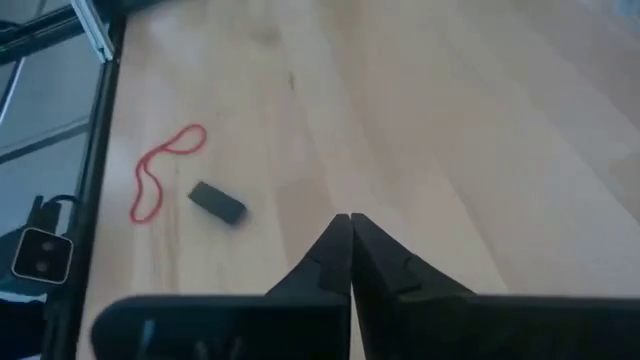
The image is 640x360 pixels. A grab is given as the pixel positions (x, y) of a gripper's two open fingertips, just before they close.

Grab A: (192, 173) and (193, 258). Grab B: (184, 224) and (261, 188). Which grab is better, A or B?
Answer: B

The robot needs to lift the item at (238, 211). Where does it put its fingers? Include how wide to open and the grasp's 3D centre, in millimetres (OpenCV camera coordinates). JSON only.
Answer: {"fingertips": [[204, 225], [233, 185]], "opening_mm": 42, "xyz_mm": [-88, 25, 289]}

